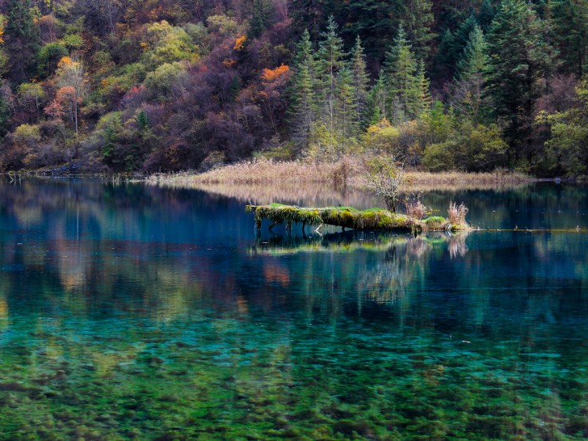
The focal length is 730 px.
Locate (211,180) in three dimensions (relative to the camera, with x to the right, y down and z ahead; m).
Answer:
(-7.77, -3.75, 68.81)

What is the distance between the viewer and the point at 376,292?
17.8 meters

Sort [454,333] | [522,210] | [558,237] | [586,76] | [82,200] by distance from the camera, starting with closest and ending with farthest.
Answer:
[454,333] < [558,237] < [522,210] < [82,200] < [586,76]

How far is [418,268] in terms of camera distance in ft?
69.6

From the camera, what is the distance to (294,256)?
2394cm

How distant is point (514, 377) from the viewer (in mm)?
11053

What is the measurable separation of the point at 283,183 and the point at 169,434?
5193cm

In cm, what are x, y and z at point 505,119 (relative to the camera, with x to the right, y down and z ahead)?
(1889, -907, 6536)

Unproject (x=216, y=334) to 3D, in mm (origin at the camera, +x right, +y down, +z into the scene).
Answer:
(-1438, 2132, 13668)

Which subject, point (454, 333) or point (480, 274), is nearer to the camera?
point (454, 333)

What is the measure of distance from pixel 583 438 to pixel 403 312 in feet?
22.8

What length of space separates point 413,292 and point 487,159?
52224 mm

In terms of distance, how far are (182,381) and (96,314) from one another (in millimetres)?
5158

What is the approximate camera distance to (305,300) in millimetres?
16858

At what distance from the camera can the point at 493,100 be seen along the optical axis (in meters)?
66.9

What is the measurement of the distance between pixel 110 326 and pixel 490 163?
59150 millimetres

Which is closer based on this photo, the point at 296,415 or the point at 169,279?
the point at 296,415

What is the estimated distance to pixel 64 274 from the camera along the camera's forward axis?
20472 mm

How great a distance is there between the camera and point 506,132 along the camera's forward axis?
66353 mm

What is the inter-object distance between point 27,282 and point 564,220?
2402cm

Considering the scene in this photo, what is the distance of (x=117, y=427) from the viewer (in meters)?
9.17

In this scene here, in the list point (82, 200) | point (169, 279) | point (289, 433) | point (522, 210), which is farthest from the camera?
point (82, 200)

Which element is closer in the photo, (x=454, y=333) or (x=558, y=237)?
(x=454, y=333)
